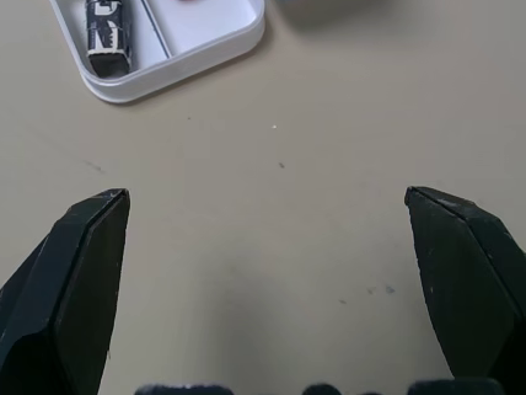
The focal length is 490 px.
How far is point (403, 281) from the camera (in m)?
0.195
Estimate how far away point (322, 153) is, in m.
0.209
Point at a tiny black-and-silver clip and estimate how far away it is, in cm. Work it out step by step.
Location: (106, 26)
Endpoints: (86, 27), (125, 25)
Apparent span = sqrt((125 - 86)^2 + (27 - 25)^2) = 39 px
True span ≈ 1.7 cm
Depth = focal length * true span / apparent span = 490 * 1.7 / 39 = 21.4 cm
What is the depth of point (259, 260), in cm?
19.7
